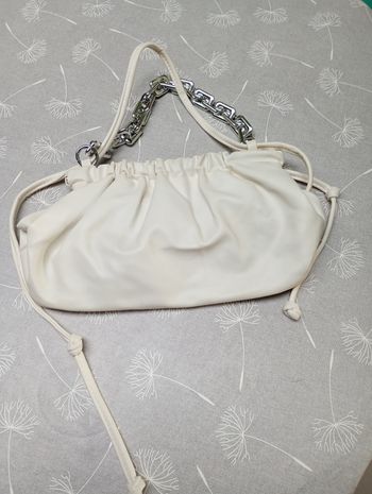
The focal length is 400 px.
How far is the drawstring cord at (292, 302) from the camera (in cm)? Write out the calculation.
Endpoints: (304, 174), (296, 321)
Real size: about 14.9 cm
Size in pixels = sqrt((304 - 296)^2 + (321 - 174)^2) = 147 px
Depth = focal length * real size / size in pixels = 400 * 14.9 / 147 = 40.5 cm
